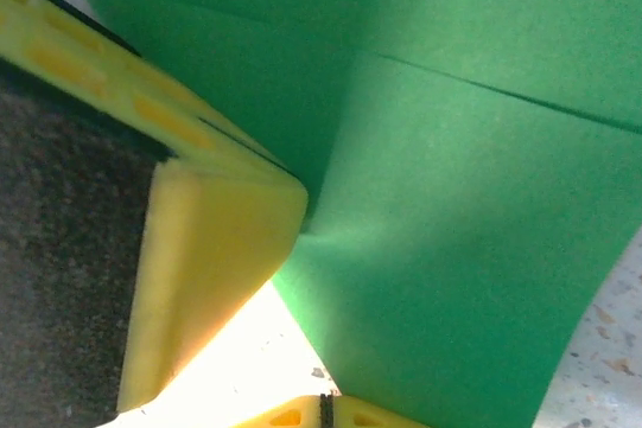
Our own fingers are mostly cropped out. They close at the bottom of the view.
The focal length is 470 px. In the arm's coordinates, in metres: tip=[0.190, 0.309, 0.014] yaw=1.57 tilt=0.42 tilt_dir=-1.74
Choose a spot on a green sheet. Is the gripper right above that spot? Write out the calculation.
Green sheet: at (477, 210)
Where the gripper would land: (341, 399)
Error right in the image ≈ 0.023 m
Error up in the image ≈ 0.046 m
Image right, in the arm's axes = (cos(yaw), sin(yaw)) = (cos(1.57), sin(1.57)) = (0.001, 1.000)
Image up, in the arm's axes = (-sin(yaw), cos(yaw)) = (-1.000, 0.001)
Move = error right × image right + error up × image up = 0.023 × (0.001, 1.000) + 0.046 × (-1.000, 0.001) = (-0.046, 0.023) m
New position = tip + move = (0.190, 0.309) + (-0.046, 0.023) = (0.144, 0.332) m
Length of the move = √((-0.046)² + 0.023²) = 0.051 m
Lined up (within 0.02 m)? 0.051 ≥ 0.02, so no
